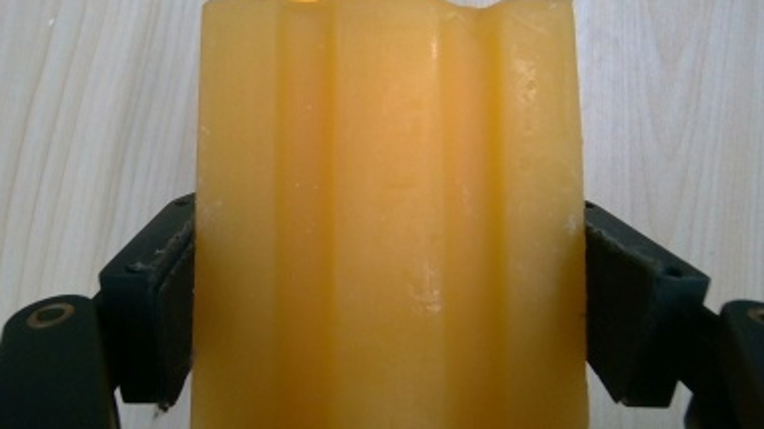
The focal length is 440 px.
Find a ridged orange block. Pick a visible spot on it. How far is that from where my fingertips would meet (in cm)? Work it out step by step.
Where the fingertips would meet: pixel (376, 217), depth ≈ 11.4 cm
Ridged orange block: pixel (386, 219), depth ≈ 7.1 cm
Ahead = object depth - fingertip depth = 7.1 - 11.4 = -4.3 cm
Right of the fingertips ≈ -0.2 cm
Down from the fingertips ≈ -0.2 cm
Distance = √(ahead² + right² + down²) = √((-4.3)² + (-0.2)² + (-0.2)²) = 4.3 cm
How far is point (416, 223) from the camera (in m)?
0.071
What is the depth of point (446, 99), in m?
0.073
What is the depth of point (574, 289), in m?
0.074
